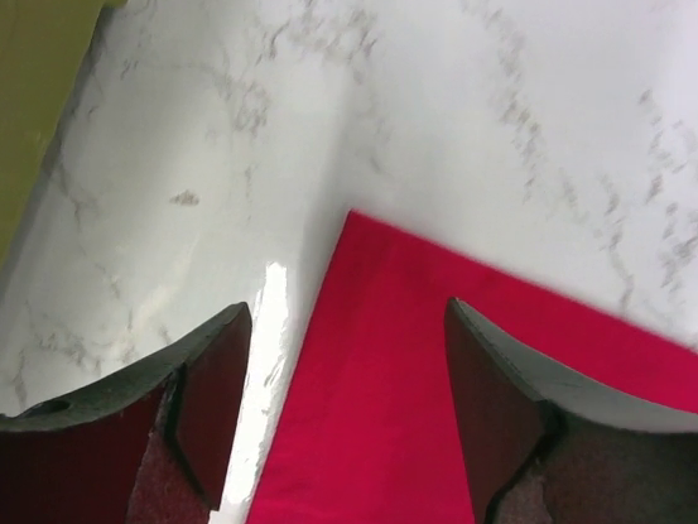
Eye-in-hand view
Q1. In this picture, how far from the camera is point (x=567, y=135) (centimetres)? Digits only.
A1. 18.3

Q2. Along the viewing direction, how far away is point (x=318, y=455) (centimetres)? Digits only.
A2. 20.1

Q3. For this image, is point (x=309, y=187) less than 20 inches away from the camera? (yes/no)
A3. Yes

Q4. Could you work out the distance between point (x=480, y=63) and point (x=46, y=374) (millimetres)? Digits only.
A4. 217

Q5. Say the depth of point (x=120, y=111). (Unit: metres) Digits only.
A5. 0.195

